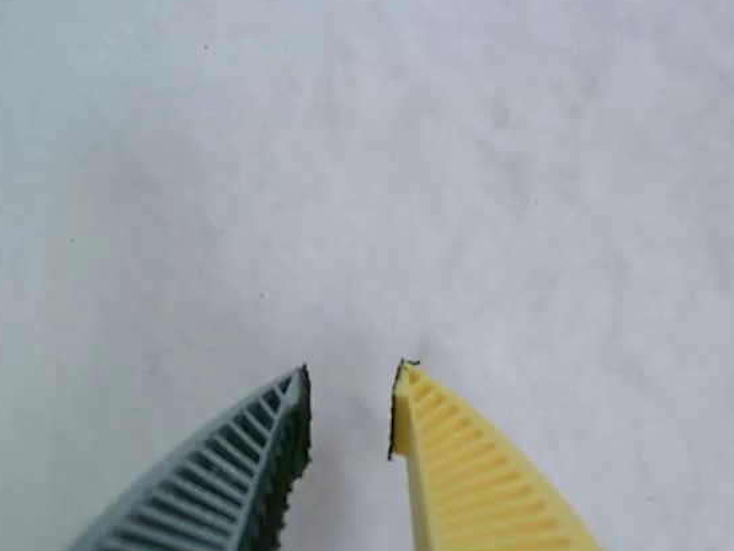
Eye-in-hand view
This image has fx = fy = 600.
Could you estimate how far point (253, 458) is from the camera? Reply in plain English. 103 mm from the camera.
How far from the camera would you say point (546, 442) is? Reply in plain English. Around 152 mm.
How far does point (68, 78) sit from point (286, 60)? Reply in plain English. Roughly 87 mm in a straight line.
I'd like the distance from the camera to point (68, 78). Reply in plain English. Looks like 224 mm.
